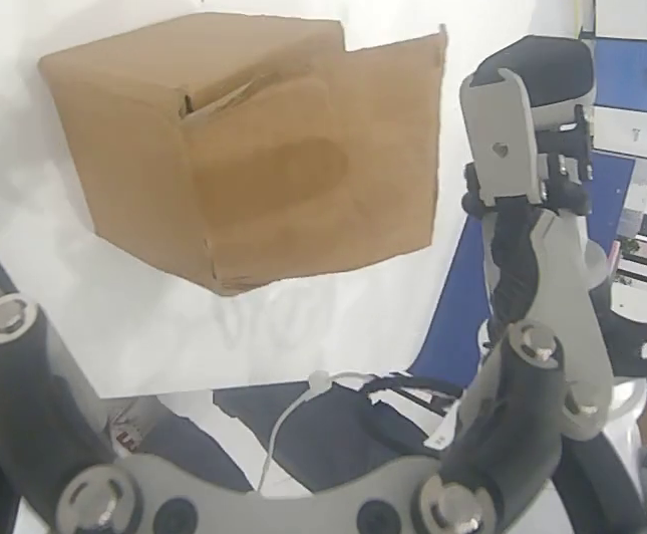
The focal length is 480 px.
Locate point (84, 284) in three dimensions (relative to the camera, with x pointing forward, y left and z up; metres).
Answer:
(0.209, 0.106, -0.009)

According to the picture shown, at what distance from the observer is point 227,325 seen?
1.011 ft

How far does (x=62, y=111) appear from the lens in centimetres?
16.3

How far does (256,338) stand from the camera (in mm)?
343

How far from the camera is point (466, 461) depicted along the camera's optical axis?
0.247 feet

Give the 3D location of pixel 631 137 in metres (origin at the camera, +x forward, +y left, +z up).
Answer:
(5.356, -3.418, 1.426)

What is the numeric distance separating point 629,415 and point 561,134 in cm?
14.0

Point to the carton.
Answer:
[250,161]

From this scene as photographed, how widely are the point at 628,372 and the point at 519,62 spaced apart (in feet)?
0.536

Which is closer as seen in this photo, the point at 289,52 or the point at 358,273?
the point at 289,52

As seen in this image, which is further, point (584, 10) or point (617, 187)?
point (584, 10)

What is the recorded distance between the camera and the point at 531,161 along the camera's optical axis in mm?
173

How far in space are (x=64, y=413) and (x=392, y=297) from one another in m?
0.485

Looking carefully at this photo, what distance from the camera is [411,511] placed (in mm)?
67

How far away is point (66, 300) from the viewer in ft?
0.671

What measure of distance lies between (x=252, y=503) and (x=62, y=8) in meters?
0.178

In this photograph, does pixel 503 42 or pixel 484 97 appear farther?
pixel 503 42

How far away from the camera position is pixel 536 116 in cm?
25.4
